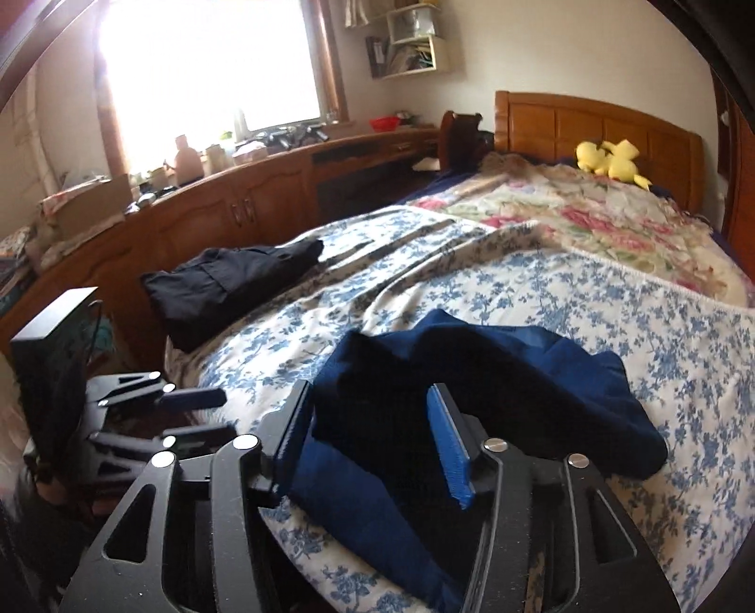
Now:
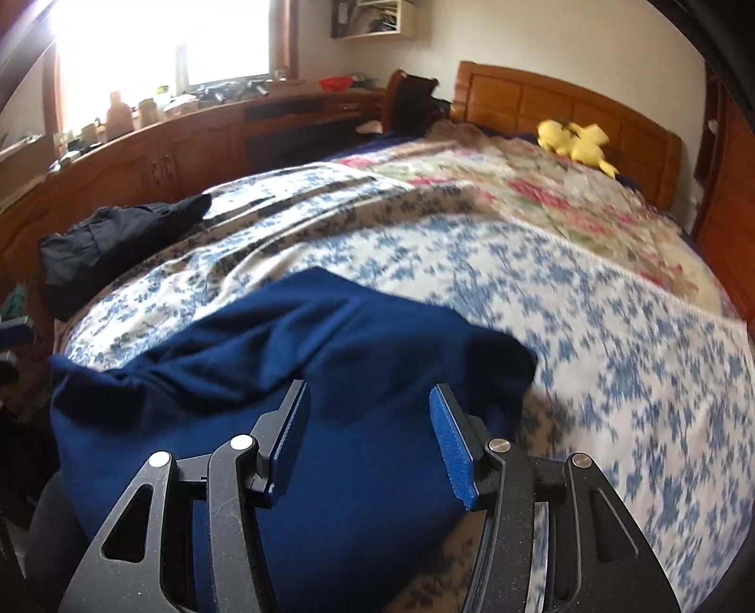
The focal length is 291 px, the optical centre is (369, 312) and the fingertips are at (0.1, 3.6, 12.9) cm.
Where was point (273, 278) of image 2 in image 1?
[410, 312]
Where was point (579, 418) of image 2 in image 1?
[638, 393]
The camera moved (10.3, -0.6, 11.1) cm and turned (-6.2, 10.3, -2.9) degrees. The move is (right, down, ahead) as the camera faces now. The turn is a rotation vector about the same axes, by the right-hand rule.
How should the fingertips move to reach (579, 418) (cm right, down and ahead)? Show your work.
In image 1: (638, 393)
Lens distortion: too large to triangulate
Estimated depth ≈ 21.1 cm
Right of the camera ≈ 20.2 cm
Down from the camera ≈ 10.2 cm
From the fingertips = (right, down, depth) - fingertips = (20.2, 10.2, 21.1) - (0.1, 3.6, 12.9) = (20.1, 6.6, 8.2) cm
Between the fingers? no
